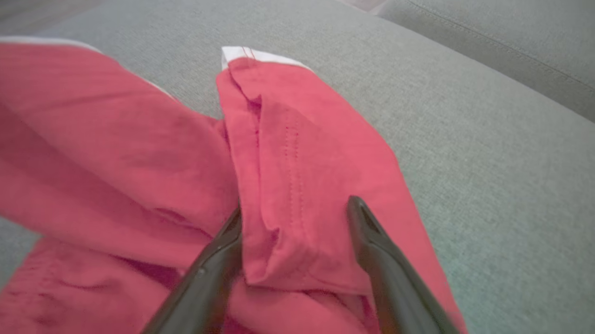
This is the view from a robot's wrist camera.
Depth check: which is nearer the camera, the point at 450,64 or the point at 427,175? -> The point at 427,175
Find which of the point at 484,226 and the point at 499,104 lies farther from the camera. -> The point at 499,104
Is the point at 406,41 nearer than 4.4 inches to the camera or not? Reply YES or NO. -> NO
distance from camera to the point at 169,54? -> 8 inches
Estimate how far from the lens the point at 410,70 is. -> 8 inches
